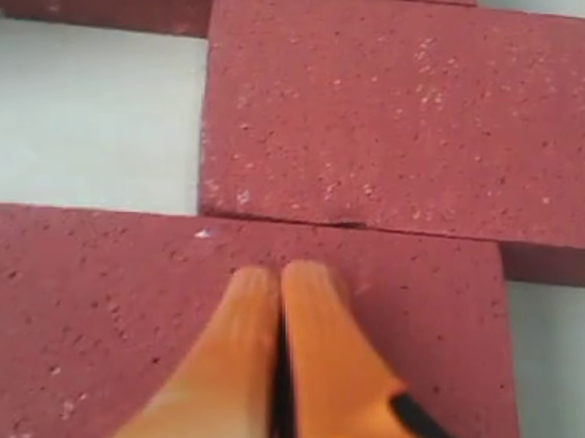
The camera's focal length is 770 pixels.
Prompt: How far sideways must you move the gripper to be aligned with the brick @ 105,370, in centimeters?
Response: Left: 6.3 cm

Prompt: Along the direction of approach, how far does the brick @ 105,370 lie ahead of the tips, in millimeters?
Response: 125 mm

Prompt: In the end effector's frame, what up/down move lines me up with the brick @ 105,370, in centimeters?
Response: Down: 10.8 cm

